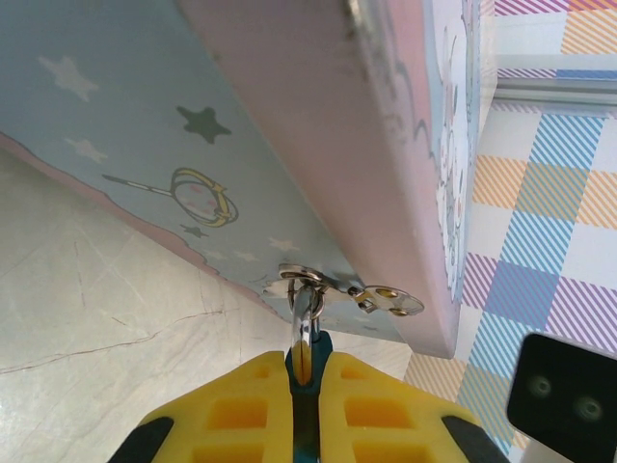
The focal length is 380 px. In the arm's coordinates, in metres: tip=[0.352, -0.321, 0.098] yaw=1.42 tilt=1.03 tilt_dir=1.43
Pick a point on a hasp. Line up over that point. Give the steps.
Hasp: pixel (333, 286)
Where the gripper would land: (115, 288)
Gap right in the picture ≈ 0.013 m
Gap up in the picture ≈ 0.018 m
Picture right, in the arm's axes = (cos(yaw), sin(yaw)) = (cos(1.42), sin(1.42)) = (0.150, 0.989)
Picture up, in the arm's axes = (-sin(yaw), cos(yaw)) = (-0.989, 0.150)
Move = gap right × picture right + gap up × picture up = 0.013 × (0.150, 0.989) + 0.018 × (-0.989, 0.150) = (-0.016, 0.016) m
Goal = tip + move = (0.352, -0.321) + (-0.016, 0.016) = (0.336, -0.305) m
Length of the move = √((-0.016)² + 0.016²) = 0.023 m
Lined up before moving (within 0.02 m)? 0.023 ≥ 0.02, so no
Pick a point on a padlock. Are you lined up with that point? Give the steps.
Padlock: pixel (304, 329)
Where the gripper would land: (115, 288)
Gap right in the picture ≈ -0.003 m
Gap up in the picture ≈ 0.017 m (measured parallel to the ground, though from here the point appears below the landing spot)
Picture right, in the arm's axes = (cos(yaw), sin(yaw)) = (cos(1.42), sin(1.42)) = (0.150, 0.989)
Picture up, in the arm's axes = (-sin(yaw), cos(yaw)) = (-0.989, 0.150)
Move = gap right × picture right + gap up × picture up = -0.003 × (0.150, 0.989) + 0.017 × (-0.989, 0.150) = (-0.017, 0.000) m
Goal = tip + move = (0.352, -0.321) + (-0.017, 0.000) = (0.335, -0.321) m
Length of the move = √((-0.017)² + 0.000²) = 0.017 m
Lined up (within 0.02 m)? 0.017 < 0.02, so yes
